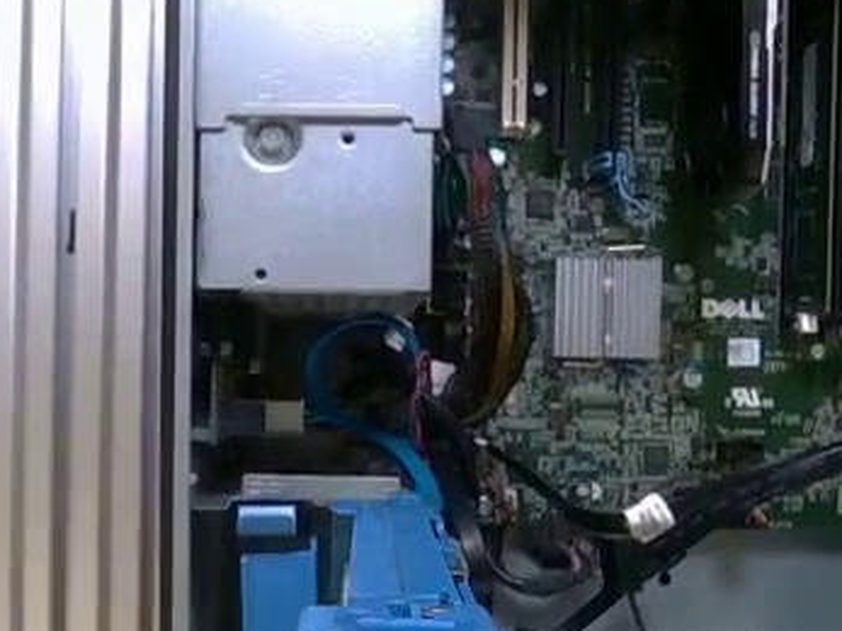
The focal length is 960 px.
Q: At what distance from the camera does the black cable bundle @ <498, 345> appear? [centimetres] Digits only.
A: 32.9
